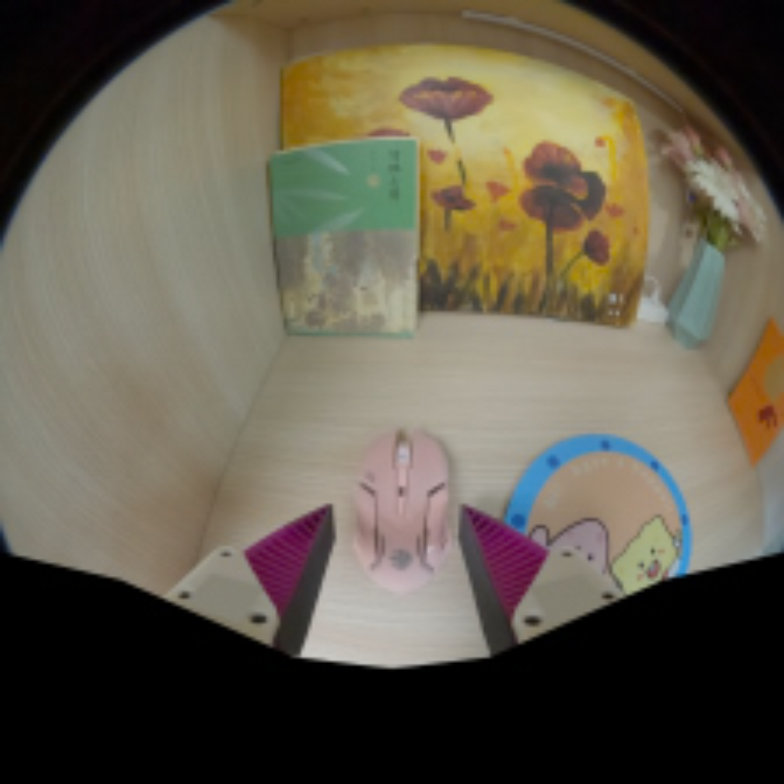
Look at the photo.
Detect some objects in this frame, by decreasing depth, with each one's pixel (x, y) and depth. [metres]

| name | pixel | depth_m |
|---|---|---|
| green book | [344, 215] | 0.290 |
| round blue mouse pad | [607, 498] | 0.202 |
| pink computer mouse | [404, 512] | 0.181 |

